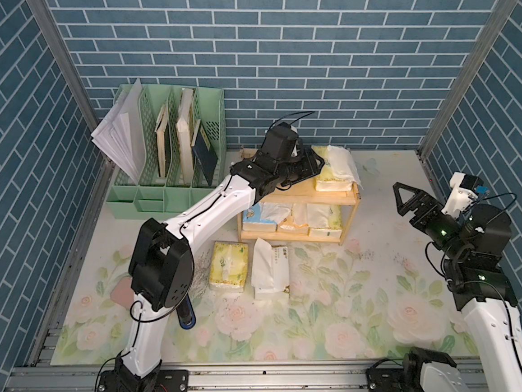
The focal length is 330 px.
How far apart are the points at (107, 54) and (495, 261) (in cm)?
106.4
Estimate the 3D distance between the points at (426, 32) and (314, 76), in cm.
32.5
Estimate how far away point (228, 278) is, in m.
0.88
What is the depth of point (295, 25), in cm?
91.2
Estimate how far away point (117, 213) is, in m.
1.05
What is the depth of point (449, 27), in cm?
92.7
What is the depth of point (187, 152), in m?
1.00
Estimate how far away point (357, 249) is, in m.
0.99
